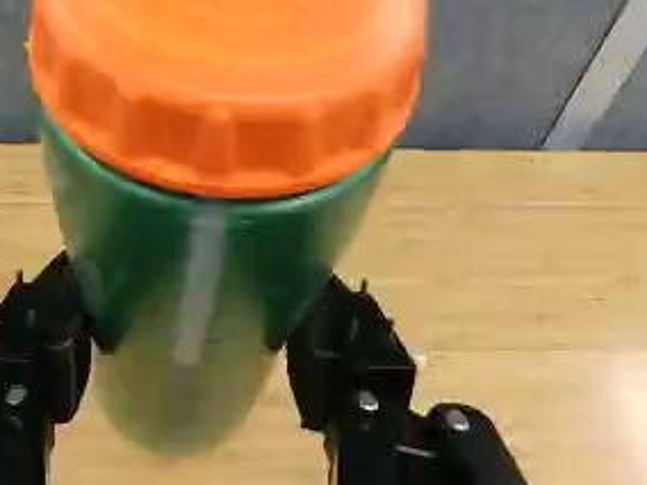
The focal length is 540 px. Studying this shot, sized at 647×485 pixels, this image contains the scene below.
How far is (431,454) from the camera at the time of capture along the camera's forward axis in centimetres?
13.3

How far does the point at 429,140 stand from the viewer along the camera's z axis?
1.798 feet

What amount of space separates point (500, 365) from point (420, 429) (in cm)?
25.1

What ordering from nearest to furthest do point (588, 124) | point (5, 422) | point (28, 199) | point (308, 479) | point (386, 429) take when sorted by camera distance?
point (5, 422) < point (386, 429) < point (308, 479) < point (28, 199) < point (588, 124)

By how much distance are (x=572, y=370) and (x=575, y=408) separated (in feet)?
0.09

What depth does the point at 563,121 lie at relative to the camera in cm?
56.1

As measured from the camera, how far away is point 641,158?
564 mm

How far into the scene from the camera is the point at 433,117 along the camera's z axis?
528 mm

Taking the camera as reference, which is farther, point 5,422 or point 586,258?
point 586,258

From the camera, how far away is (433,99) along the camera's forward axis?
1.678 ft

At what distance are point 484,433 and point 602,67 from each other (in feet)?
1.57

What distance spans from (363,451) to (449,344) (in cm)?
26.2

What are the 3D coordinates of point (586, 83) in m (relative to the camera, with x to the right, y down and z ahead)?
(0.226, -0.144, 0.531)

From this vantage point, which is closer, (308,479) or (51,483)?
(51,483)

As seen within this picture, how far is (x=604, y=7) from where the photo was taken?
0.48 metres

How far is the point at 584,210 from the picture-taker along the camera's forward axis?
19.60 inches

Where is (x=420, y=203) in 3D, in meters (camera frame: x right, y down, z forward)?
(0.074, -0.033, 0.464)
